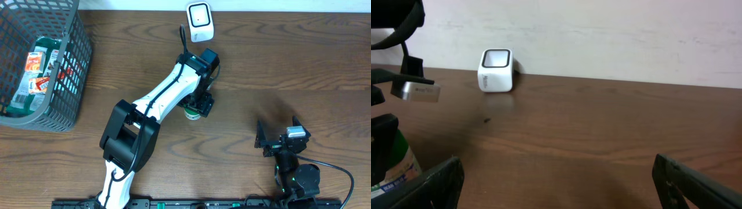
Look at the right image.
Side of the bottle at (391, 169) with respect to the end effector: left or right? Left, judging by the image.
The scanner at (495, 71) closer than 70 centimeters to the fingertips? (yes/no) yes
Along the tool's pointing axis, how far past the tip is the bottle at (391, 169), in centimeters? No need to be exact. Around 9 centimeters to go.
